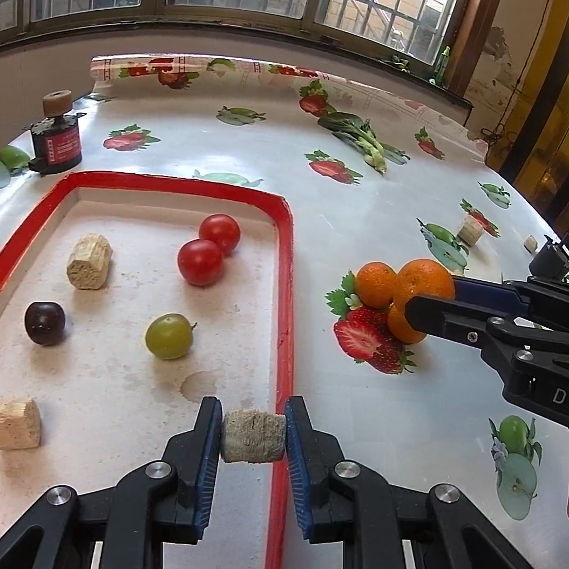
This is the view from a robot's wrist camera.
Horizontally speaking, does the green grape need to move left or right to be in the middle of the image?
right

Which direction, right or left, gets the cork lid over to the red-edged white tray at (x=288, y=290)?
right

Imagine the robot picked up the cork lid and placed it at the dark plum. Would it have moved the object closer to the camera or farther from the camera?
closer

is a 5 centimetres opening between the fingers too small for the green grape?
no

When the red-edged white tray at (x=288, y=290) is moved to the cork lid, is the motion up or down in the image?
up

